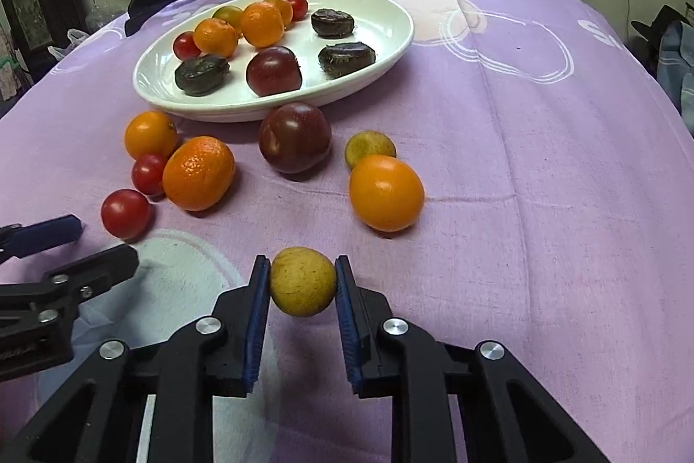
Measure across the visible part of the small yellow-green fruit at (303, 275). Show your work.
True size ≈ 2.6 cm
Opposite edges: (303, 246), (303, 317)
Apparent size = 317 − 246 = 71 px
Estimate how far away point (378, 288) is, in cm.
14.0
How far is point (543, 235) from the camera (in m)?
0.135
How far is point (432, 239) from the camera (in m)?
0.150
